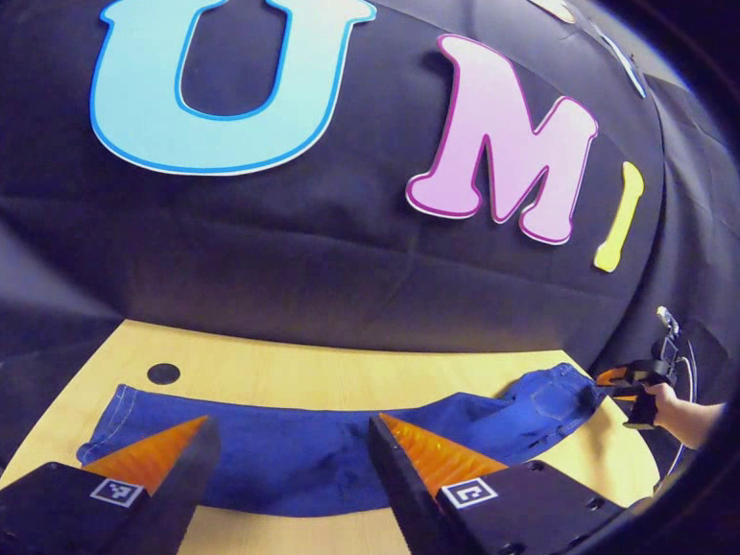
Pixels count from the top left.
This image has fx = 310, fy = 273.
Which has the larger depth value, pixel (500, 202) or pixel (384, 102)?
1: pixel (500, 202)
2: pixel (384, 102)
1: pixel (500, 202)
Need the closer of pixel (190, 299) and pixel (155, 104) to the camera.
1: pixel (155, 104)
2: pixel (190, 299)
1: pixel (155, 104)
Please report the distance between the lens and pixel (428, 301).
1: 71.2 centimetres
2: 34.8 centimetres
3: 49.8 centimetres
3: 49.8 centimetres
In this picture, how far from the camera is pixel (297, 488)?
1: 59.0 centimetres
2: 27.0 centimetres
2: 27.0 centimetres
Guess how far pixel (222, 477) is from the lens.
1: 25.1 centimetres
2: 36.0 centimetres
1: 25.1 centimetres
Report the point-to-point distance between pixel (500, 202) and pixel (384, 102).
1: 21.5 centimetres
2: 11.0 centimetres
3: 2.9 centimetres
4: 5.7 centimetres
1: 21.5 centimetres
